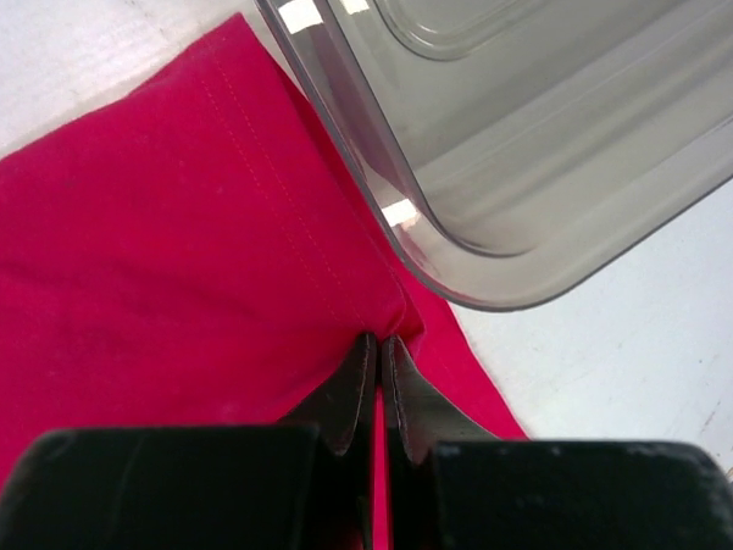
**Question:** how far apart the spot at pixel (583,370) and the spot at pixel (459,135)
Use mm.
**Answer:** approximately 154 millimetres

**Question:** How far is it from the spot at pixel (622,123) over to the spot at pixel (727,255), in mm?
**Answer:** approximately 119 millimetres

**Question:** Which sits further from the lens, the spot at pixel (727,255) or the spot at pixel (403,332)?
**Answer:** the spot at pixel (727,255)

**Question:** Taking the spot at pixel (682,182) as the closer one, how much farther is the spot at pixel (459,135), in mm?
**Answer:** approximately 68 millimetres

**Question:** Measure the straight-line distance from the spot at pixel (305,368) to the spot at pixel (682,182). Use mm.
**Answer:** approximately 150 millimetres

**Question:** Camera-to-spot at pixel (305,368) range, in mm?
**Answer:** approximately 199 millimetres

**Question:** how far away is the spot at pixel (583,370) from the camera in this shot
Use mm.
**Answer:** approximately 268 millimetres

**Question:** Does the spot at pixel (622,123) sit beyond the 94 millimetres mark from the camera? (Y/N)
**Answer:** Y

